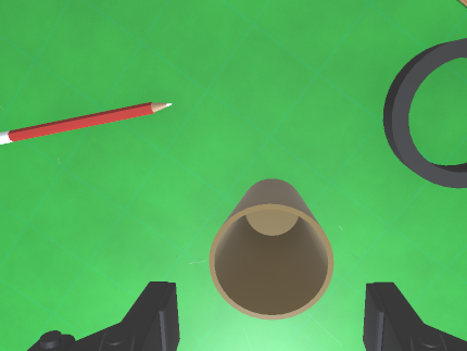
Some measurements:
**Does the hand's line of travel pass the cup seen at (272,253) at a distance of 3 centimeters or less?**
no

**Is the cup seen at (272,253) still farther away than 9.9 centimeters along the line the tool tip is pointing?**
yes

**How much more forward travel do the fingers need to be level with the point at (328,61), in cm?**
Roughly 20.1 centimeters ahead of the tips.

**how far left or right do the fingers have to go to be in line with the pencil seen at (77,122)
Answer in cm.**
I'd say 13.9 centimeters left.

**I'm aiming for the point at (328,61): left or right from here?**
My answer: right.

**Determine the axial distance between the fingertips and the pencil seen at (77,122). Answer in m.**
About 0.194 meters.

